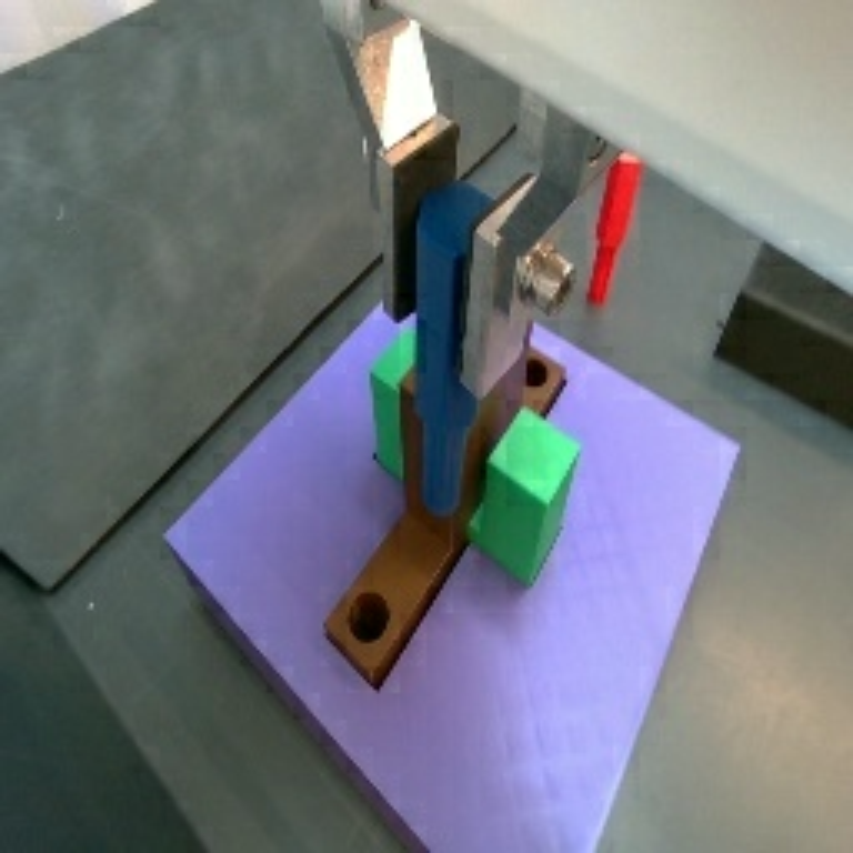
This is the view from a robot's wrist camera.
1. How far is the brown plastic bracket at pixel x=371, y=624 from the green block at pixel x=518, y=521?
Approx. 8.4 centimeters.
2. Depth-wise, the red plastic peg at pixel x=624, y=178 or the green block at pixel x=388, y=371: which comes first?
The green block.
